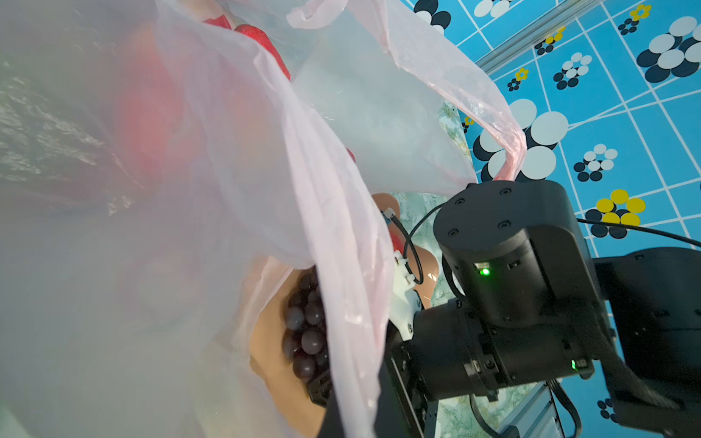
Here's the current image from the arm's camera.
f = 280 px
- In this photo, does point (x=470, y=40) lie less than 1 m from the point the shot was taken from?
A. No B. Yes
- B
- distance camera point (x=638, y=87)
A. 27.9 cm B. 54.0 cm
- B
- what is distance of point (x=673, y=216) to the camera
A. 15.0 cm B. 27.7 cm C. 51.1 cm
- C
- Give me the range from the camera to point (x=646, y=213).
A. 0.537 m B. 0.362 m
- A
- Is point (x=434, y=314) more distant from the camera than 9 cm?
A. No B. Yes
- B
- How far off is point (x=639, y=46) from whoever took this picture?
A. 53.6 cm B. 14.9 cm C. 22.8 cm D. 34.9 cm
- A
